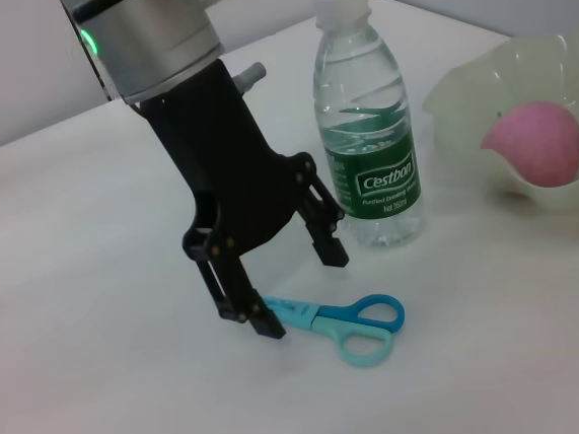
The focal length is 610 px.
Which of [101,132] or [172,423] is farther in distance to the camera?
[101,132]

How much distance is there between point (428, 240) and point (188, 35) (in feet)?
0.76

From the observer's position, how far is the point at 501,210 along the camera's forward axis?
1.438ft

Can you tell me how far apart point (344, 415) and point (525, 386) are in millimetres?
95

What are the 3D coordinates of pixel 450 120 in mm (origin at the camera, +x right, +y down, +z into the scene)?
(123, -74, 470)

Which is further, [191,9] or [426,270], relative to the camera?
[426,270]

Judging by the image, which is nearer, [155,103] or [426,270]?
[155,103]

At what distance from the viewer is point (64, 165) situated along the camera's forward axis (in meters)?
0.68

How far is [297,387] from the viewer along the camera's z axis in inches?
14.04

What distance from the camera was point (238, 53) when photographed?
834mm

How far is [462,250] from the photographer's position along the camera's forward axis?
1.358 ft

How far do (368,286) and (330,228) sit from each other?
5.8 centimetres

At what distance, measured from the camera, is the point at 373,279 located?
0.41m

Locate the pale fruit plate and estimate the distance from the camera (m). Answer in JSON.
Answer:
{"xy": [458, 102], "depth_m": 0.486}

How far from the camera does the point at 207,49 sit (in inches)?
11.06

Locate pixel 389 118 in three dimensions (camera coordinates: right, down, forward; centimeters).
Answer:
(6.2, -6.1, 37.9)

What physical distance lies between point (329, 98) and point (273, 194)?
0.294 feet

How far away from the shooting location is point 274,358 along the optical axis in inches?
14.93
